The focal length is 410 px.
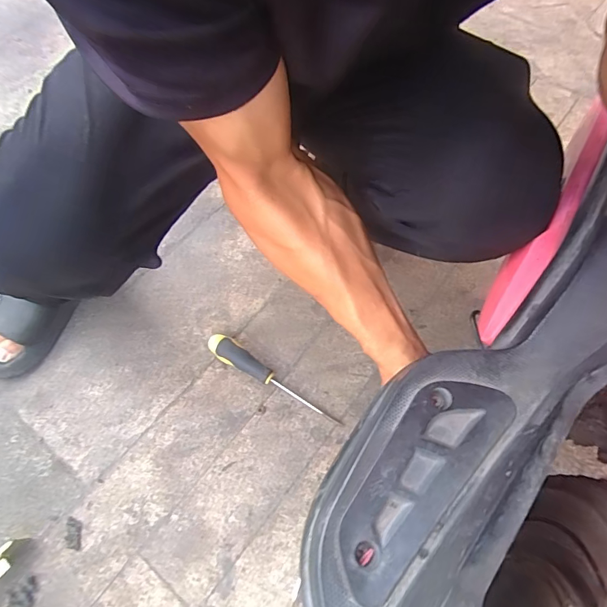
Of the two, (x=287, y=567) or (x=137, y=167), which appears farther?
(x=287, y=567)

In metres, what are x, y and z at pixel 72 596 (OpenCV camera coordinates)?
(-0.268, 0.340, 0.472)

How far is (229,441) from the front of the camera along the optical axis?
21.93 inches

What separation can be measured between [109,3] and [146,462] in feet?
1.694

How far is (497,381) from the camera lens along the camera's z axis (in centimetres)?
25.4

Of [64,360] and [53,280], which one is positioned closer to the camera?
[53,280]

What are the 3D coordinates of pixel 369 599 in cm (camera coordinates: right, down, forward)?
(3.2, 14.6, 20.1)

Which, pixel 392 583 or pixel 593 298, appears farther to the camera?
pixel 593 298

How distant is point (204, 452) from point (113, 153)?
40.2cm

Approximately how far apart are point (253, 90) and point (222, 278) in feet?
1.518

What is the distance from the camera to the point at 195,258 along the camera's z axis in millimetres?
693

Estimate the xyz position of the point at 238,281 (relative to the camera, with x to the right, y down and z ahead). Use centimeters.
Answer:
(-10.8, -3.7, 67.6)

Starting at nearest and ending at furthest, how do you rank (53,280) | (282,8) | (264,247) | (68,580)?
(282,8), (53,280), (264,247), (68,580)

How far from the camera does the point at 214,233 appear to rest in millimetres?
723

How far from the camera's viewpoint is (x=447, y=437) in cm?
24.0

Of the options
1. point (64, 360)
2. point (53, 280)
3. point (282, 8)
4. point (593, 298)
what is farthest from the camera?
point (64, 360)

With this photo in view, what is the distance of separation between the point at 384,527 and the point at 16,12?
1.464 metres

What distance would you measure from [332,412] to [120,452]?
291 mm

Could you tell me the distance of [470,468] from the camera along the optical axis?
0.229m

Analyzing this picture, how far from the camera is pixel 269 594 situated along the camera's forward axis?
47.6 cm

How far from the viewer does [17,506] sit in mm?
511

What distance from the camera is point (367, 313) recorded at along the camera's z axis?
13.93 inches

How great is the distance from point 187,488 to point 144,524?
0.064 metres
